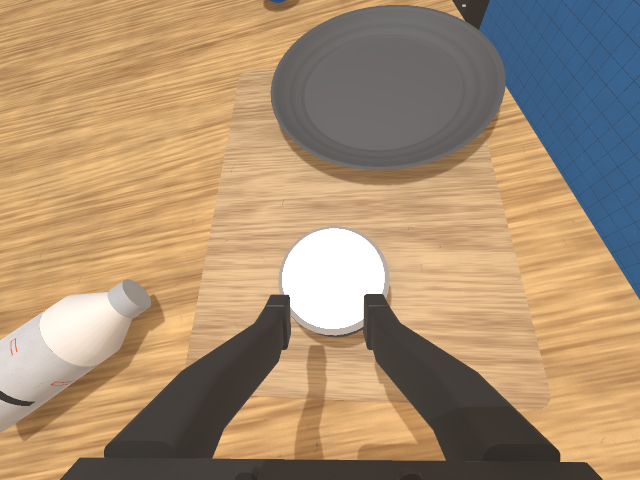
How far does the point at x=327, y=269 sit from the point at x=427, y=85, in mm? 242 millimetres
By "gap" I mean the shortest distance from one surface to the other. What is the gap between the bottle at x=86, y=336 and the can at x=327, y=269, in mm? 114 millimetres
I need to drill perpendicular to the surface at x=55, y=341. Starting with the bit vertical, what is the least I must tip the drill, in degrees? 25°
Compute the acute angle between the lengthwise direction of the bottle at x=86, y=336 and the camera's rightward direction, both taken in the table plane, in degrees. 36°
